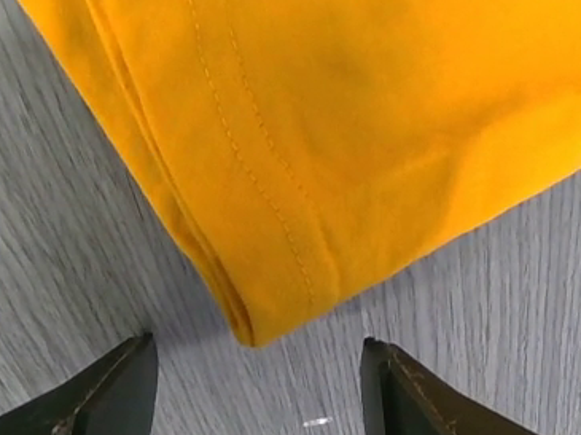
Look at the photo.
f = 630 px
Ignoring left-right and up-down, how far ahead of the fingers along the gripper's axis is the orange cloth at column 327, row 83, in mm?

23 mm.

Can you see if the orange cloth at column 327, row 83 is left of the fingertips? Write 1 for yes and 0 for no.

0

